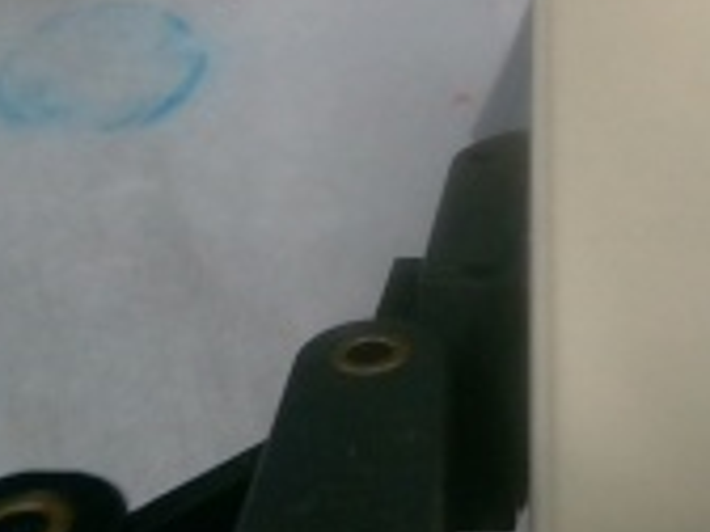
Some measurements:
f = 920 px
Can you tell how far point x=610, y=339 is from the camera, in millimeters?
approximately 72 mm
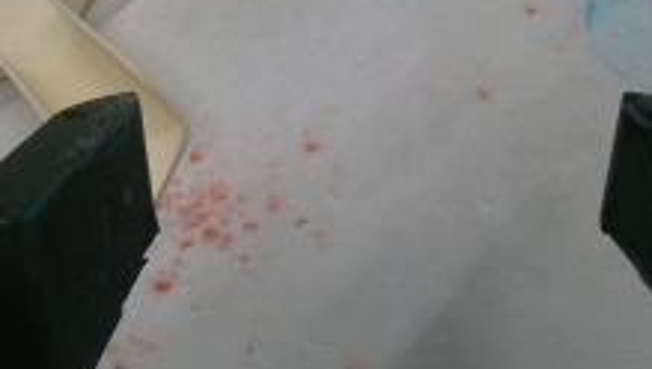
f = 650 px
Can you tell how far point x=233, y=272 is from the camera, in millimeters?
approximately 159 mm
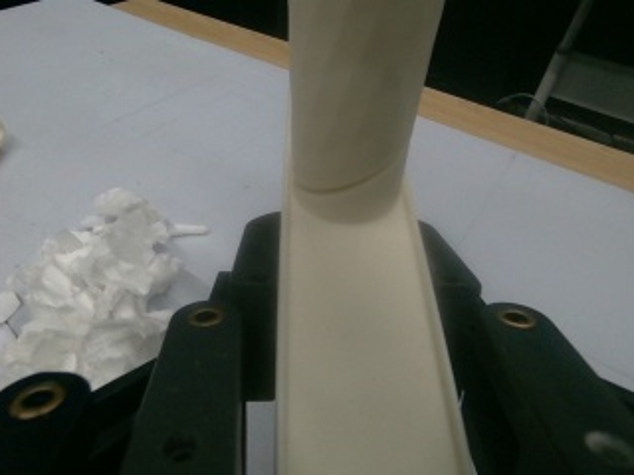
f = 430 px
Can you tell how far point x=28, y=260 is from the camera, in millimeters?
approximately 200 mm
